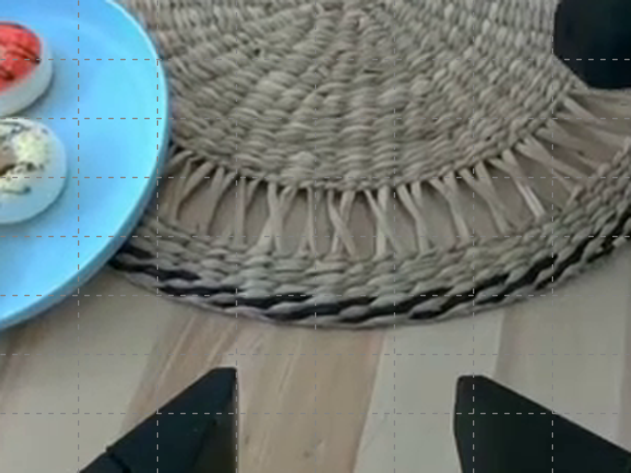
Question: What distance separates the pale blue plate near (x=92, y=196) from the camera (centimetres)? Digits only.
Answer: 28.3

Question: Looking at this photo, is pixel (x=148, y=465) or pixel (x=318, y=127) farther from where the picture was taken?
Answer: pixel (x=318, y=127)

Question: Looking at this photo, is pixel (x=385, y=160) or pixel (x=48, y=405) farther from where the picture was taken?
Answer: pixel (x=385, y=160)

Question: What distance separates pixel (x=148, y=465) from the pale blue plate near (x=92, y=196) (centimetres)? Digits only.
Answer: 23.0

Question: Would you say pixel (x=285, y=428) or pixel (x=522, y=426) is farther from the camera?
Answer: pixel (x=285, y=428)

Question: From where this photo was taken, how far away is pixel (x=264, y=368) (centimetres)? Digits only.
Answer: 25.3

